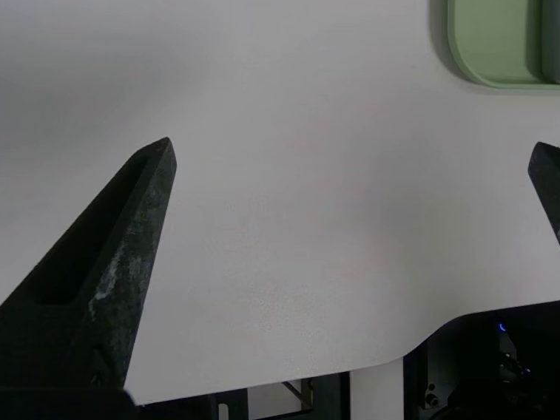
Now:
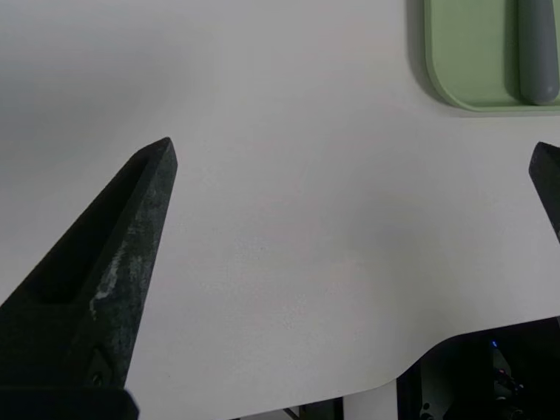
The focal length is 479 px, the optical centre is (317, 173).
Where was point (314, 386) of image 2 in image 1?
[321, 362]
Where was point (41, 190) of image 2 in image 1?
[57, 154]
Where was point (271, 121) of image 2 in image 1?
[290, 92]
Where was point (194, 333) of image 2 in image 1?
[207, 303]
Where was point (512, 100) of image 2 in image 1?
[533, 79]
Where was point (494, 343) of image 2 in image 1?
[501, 326]
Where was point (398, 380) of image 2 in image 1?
[404, 359]
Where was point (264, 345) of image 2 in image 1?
[277, 318]
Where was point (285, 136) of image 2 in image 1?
[303, 107]
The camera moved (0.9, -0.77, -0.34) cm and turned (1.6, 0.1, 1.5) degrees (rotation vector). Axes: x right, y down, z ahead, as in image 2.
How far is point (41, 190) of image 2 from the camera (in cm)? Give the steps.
Same point in image 1: (57, 154)
Lens distortion: small
With the camera's turn undone = (57, 154) rotated by (-1.6, -0.1, -1.5) degrees = (56, 174)
Shift in y = 174 - 190 = -16 px
Pixels from centre = 174 - 173 = 1 px
Depth = (focal length · move down - pixels from centre · move ahead) / shift = (479 · (-0.77) - 1 · (-0.34)) / (-16) = (-368.83 - (-0.34)) / (-16) = -368.49 / (-16) = 23.0 cm
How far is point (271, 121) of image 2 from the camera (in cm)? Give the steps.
Same point in image 1: (290, 92)
Lens distortion: small
With the camera's turn undone = (290, 92) rotated by (-1.6, -0.1, -1.5) degrees = (287, 106)
Shift in x = 287 - 271 = 16 px
Pixels from centre = 287 - 317 = -30 px
Depth = (focal length · move right - pixels from centre · move ahead) / shift = (479 · 0.9 - (-30) · (-0.34)) / 16 = (431.1 - 10.2) / 16 = 420.9 / 16 = 26.3 cm
